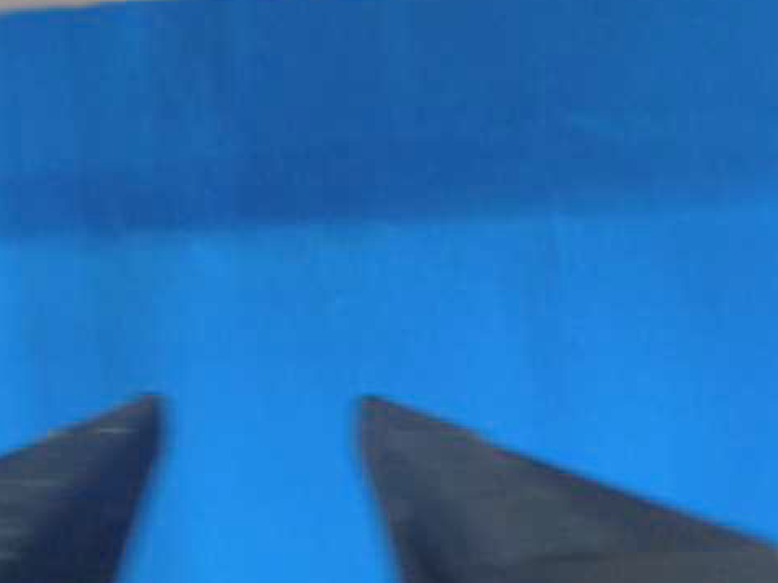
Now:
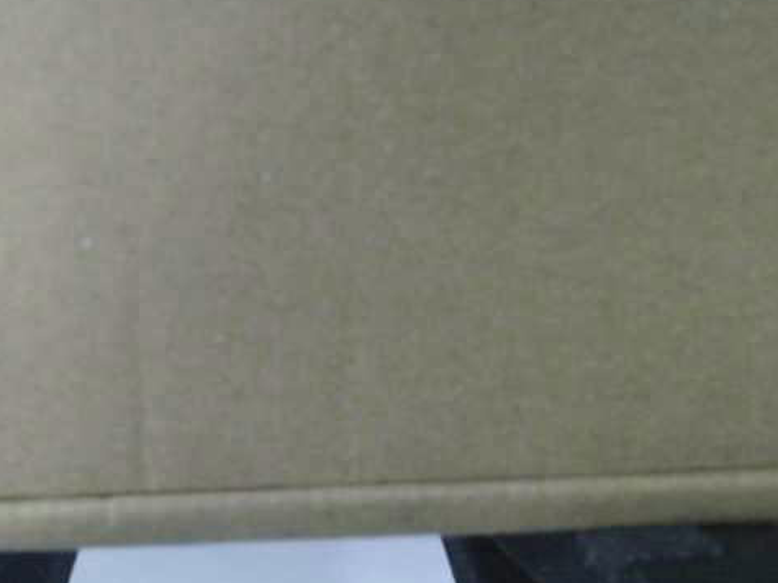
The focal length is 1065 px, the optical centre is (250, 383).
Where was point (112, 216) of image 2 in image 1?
out of view
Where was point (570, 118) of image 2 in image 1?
out of view
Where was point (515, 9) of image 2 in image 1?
out of view
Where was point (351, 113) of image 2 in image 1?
out of view
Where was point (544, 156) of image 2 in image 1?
out of view
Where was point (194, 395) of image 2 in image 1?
out of view
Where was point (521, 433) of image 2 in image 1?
out of view
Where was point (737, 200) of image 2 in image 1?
out of view
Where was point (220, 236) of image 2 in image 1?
out of view
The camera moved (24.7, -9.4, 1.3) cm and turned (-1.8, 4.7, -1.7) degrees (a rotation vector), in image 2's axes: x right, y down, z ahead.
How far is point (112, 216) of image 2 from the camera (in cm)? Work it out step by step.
In image 1: out of view, so can't triangulate
Estimated depth ≈ 8.2 cm
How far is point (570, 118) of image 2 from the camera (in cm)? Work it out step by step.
In image 1: out of view, so can't triangulate
Estimated depth ≈ 7.9 cm
